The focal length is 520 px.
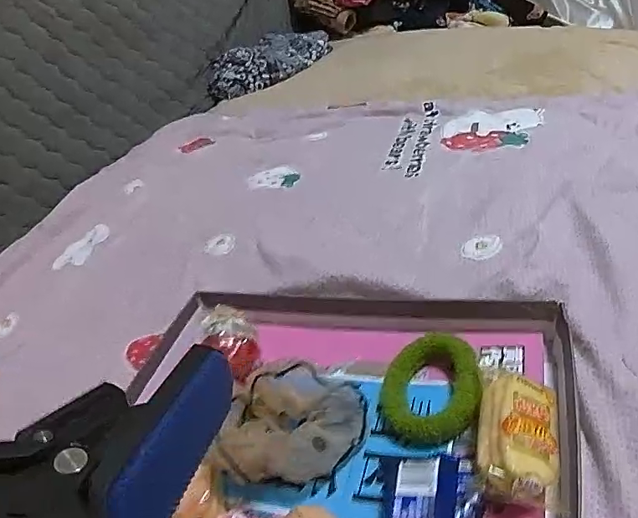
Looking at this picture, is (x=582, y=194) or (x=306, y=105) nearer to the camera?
(x=582, y=194)

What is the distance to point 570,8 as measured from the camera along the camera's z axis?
1846 mm

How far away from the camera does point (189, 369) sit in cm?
10.8

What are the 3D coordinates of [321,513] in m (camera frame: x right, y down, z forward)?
(-0.006, 0.138, 0.257)

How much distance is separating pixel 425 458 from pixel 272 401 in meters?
0.099

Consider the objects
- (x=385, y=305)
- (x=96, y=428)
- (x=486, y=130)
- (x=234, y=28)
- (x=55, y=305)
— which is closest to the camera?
(x=96, y=428)

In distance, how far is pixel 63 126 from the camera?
848mm

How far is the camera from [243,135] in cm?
83.9

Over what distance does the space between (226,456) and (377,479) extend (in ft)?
0.299

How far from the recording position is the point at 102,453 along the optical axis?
8.0 centimetres

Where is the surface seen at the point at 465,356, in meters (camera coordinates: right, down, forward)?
(0.094, 0.066, 0.325)

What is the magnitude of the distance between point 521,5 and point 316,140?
5.103 feet

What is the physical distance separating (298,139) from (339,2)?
101.9 cm

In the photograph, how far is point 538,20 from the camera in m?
1.771

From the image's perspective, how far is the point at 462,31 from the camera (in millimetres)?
1339

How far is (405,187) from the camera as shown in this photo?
0.567 meters

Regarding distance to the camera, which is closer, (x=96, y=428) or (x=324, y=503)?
(x=96, y=428)

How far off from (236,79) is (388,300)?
3.140ft

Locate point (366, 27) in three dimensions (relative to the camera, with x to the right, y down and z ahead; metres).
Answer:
(0.138, -0.796, 1.648)

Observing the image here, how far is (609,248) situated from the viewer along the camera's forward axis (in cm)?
38.9

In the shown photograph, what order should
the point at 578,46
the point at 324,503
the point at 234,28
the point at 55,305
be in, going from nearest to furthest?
1. the point at 324,503
2. the point at 55,305
3. the point at 578,46
4. the point at 234,28

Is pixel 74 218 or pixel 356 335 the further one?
pixel 74 218

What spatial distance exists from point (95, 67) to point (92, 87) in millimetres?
42
